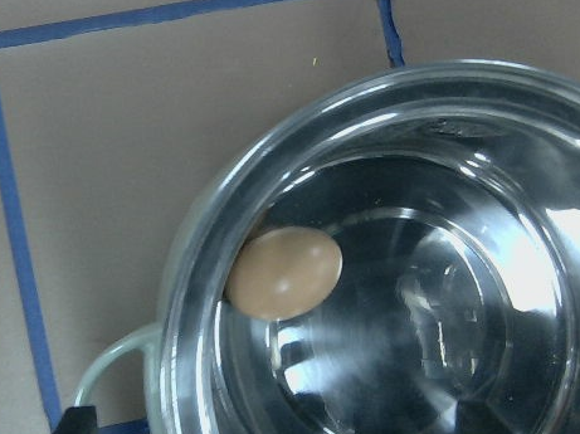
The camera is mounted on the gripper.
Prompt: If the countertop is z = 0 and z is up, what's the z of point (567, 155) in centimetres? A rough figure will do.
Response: 11 cm.

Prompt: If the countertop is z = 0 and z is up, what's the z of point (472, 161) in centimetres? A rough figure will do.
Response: 6 cm.

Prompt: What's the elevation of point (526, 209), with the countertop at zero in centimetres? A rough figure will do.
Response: 6 cm.

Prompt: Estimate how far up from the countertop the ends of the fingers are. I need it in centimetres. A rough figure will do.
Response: 19 cm.

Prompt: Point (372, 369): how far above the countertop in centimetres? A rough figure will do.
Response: 4 cm.

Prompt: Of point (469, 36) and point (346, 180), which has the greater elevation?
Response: Point (346, 180).

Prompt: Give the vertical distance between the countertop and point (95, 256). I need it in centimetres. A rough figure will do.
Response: 0 cm.

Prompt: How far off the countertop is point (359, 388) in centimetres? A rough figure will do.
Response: 4 cm.

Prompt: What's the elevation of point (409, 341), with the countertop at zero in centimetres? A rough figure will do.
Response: 4 cm.

